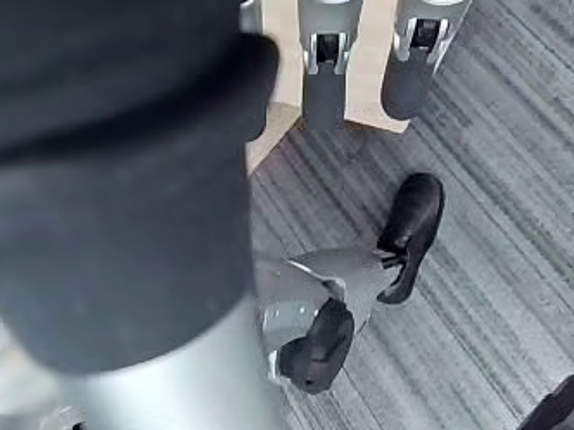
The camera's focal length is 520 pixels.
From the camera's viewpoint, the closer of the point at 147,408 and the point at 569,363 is the point at 147,408.
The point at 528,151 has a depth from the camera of 658 mm.
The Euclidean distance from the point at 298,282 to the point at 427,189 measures 349 mm.
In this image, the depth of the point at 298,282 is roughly 414 mm.
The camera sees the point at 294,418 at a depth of 881 mm.
